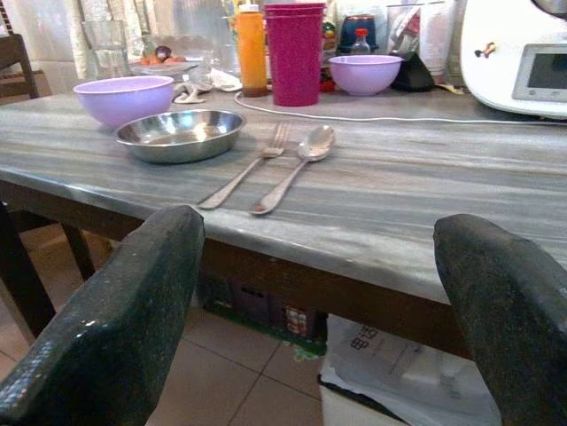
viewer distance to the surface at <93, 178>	15.4 inches.
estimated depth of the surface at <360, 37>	30.2 inches.
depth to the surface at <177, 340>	3.2 inches.
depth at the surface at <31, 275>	30.6 inches.
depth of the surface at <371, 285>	10.1 inches.
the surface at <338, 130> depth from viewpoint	19.8 inches.
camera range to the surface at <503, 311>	2.8 inches.
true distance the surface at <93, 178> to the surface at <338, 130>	12.4 inches.
